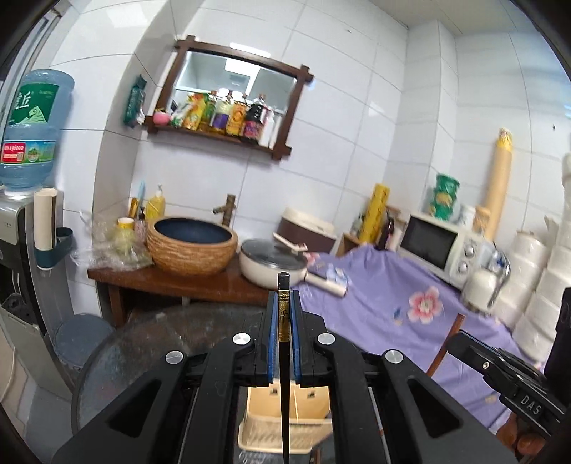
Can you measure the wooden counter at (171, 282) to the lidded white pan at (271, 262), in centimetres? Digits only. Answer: 37.4
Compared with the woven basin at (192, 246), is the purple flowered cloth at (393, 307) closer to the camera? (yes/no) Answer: No
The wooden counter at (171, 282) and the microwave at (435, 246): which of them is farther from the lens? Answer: microwave
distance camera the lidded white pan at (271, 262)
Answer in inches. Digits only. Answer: 31.5
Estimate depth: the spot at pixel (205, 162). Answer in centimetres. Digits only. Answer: 99.7
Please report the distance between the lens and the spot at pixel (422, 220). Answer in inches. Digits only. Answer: 37.3
